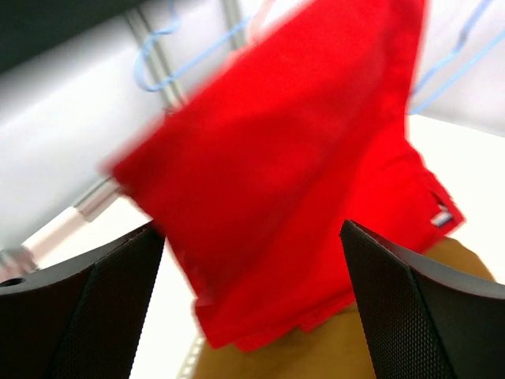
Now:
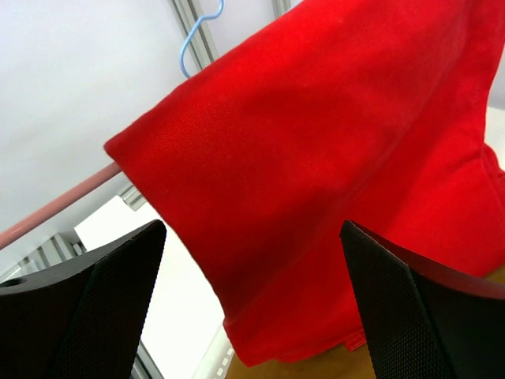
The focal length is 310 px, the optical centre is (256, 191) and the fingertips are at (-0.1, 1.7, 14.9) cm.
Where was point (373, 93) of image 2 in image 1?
[316, 115]
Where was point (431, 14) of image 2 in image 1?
[356, 49]
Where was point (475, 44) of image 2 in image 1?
[392, 68]
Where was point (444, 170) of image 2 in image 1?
[377, 172]
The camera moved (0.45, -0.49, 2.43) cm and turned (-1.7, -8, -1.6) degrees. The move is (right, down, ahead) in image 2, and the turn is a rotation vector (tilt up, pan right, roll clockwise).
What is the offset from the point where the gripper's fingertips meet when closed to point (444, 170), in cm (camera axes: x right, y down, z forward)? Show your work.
Same point in image 1: (377, 172)
Lens distortion: small, but the shift is too small to rely on once the turn is undone
Depth ≈ 23.7 cm
Right of the camera ≈ 14.6 cm
Down from the camera ≈ -1.6 cm
From the fingertips = (right, down, depth) - fingertips = (14.6, -1.6, 23.7) - (-0.1, 1.7, 14.9) = (14.7, -3.3, 8.8) cm
If I closed now, would that point be between the fingertips? no
